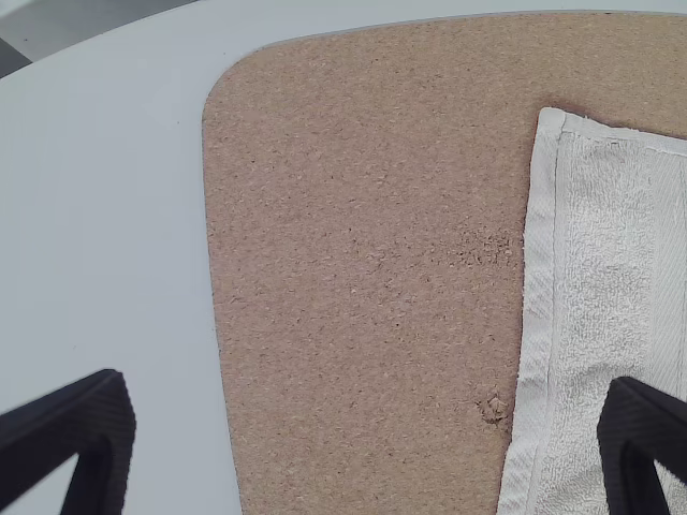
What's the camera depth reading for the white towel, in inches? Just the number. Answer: 9.9
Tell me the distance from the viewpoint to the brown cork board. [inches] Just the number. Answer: 10.5
